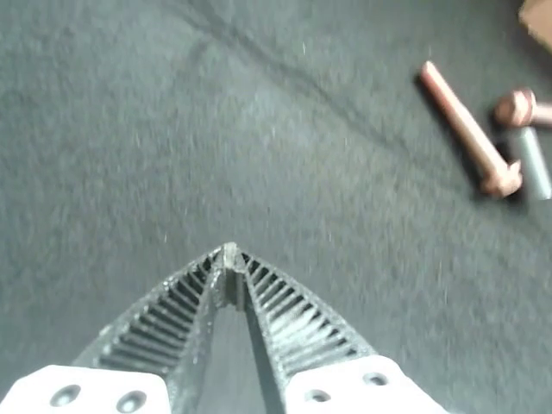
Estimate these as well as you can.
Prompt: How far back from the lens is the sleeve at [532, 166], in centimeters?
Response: 19.9

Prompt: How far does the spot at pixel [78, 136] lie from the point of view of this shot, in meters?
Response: 0.154

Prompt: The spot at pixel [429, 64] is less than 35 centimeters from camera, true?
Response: yes

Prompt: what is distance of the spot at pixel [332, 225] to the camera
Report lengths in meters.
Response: 0.175

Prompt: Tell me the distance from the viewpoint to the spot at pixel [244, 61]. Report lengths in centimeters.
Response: 18.1

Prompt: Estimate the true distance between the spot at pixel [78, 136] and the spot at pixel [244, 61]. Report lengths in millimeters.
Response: 79

